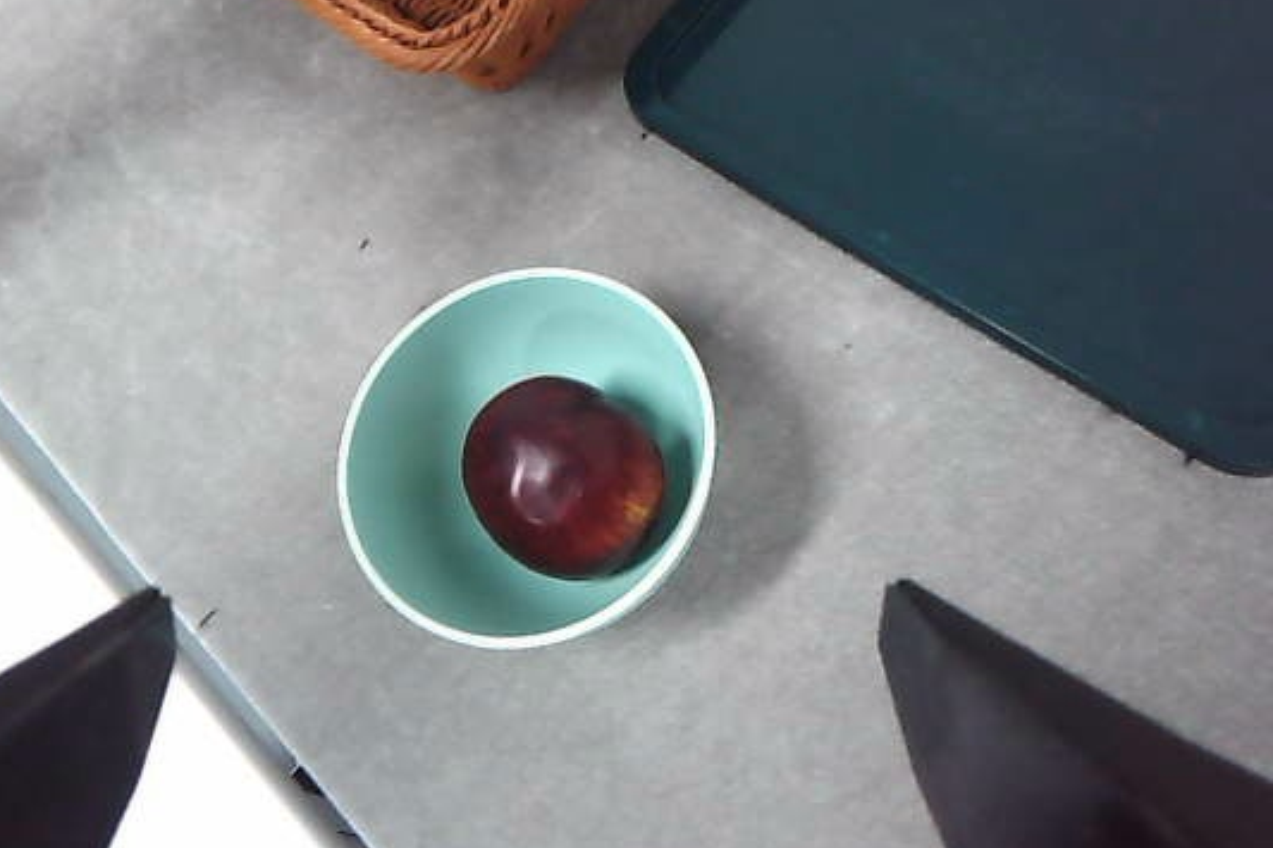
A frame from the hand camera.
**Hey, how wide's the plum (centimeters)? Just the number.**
6.4

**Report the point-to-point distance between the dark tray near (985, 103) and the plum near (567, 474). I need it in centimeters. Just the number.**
20.2

